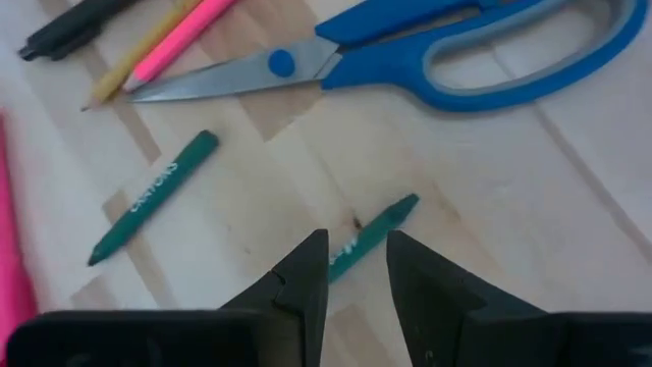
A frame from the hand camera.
- Based on this photo, what's the distance between the pink pencil at pixel (181, 39) and the blue-handled scissors at pixel (448, 46) in centimeters? Roughly is fine. Spell it out.
- Eleven centimetres.
- Tell me how far into the scene the pink pencil at pixel (181, 39) sits, measured from the camera. Report lengths in centimeters. Roughly is fine. Spell it out.
- Fourteen centimetres.
- Give me the range from the camera to point (270, 150). Report lengths in centimeters. Roughly is fine. Spell it out.
- Fourteen centimetres.
- Looking at this photo, what's the depth of point (73, 156) in centimeters? Roughly is fine. Spell it out.
- Sixteen centimetres.
